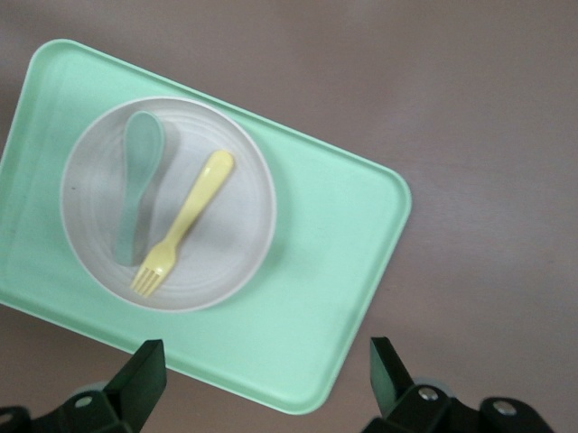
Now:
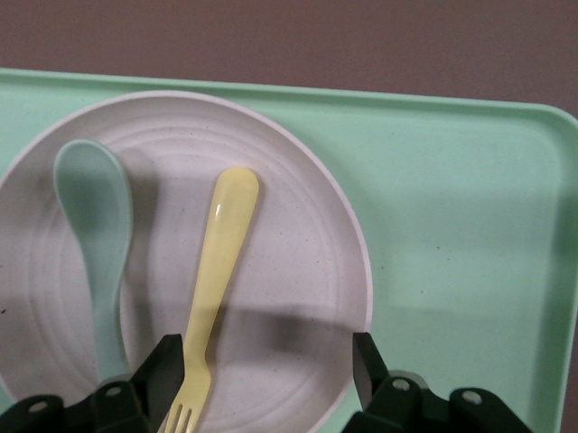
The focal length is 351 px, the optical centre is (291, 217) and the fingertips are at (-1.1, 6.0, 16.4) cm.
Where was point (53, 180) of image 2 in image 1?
[125, 128]
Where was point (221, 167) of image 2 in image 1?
[215, 148]
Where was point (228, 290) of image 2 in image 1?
[199, 215]
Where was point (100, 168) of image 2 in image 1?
[151, 129]
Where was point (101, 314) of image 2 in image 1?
[128, 206]
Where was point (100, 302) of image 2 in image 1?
[129, 200]
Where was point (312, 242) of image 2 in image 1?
[251, 203]
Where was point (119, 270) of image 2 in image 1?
[144, 186]
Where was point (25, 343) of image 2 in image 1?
[79, 210]
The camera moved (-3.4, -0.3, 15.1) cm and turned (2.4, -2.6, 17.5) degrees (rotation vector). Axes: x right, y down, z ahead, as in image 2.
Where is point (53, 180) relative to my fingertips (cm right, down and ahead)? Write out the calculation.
In image 1: (125, 128)
Lens distortion: small
With the camera's turn undone = (125, 128) rotated by (-2.4, 2.6, -17.5) degrees = (129, 195)
Parallax in x = 129 - 53 = 76 px
Pixels from centre = 129 - 291 = -162 px
Depth = (focal length × move right - pixels from centre × move ahead) / parallax = (351 × (-3.4) - (-162) × 15.1) / 76 = (-1193.4 - (-2446.2)) / 76 = 1252.8 / 76 = 16.5 cm
Right of the camera ≈ -11.3 cm
Down from the camera ≈ -1.8 cm
Offset = (right, down, depth) - fingertips = (-11.3, -1.8, 16.5) - (-1.1, 6.0, 16.4) = (-10.2, -7.8, 0.1) cm
Would closing now pinch that exact spot? no
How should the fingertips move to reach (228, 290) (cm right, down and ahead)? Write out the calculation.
In image 1: (199, 215)
Lens distortion: small
With the camera's turn undone = (199, 215) rotated by (-2.4, 2.6, -17.5) degrees = (221, 255)
Parallax in y = 255 - 290 = -35 px
Pixels from centre = 255 - 217 = 38 px
Depth = (focal length × move down - pixels from centre × move ahead) / parallax = (351 × (-0.3) - 38 × 15.1) / (-35) = (-105.3 - 573.8) / (-35) = -679.1 / (-35) = 19.4 cm
Right of the camera = (x - centre x) × depth / focal length = (228 - 291) × 19.4 / 351 = -3.5 cm
Down from the camera = (y - centre y) × depth / focal length = (290 - 217) × 19.4 / 351 = 4.0 cm
Offset = (right, down, depth) - fingertips = (-3.5, 4.0, 19.4) - (-1.1, 6.0, 16.4) = (-2.4, -2.0, 3.0) cm
Would closing now pinch that exact spot? no
